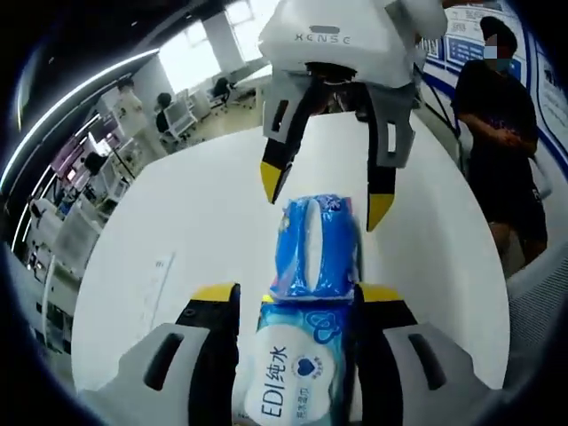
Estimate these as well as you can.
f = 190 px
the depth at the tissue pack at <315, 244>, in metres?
Roughly 0.186 m

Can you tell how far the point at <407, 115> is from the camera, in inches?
Roughly 3.8 in

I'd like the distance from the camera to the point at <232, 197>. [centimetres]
Roughly 36.5 cm

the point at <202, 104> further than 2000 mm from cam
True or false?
True

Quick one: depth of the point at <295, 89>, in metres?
Roughly 0.112 m

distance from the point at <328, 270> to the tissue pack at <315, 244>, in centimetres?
Roughly 3.1 cm

